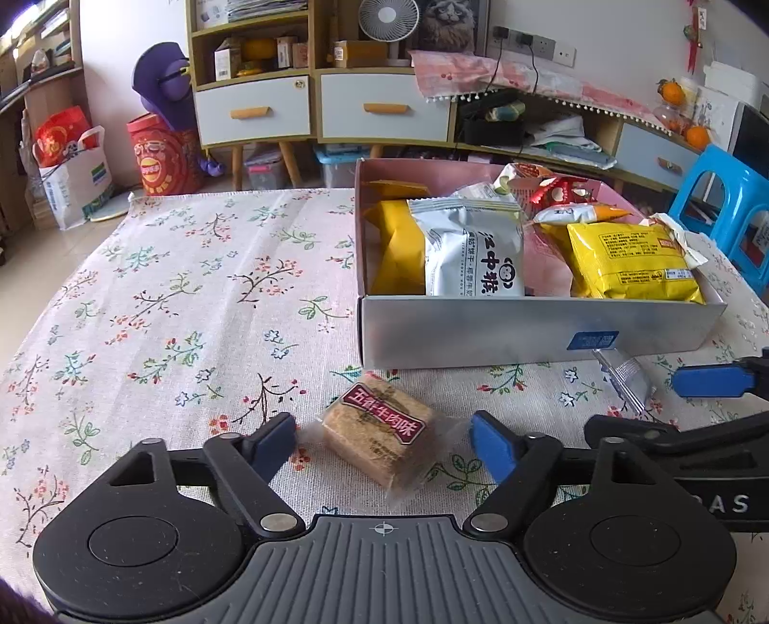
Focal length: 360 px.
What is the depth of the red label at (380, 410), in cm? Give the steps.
Physical size ≈ 3.5 cm
Opposite edges: (349, 389), (417, 435)
Size in the image = √((417 - 349)² + (435 - 389)²) = 82 px
Distance = focal length × physical size / size in the image = 360 × 3.5 / 82 = 15.4 cm
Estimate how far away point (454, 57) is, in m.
0.792
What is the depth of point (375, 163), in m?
0.285
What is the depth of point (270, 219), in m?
0.299
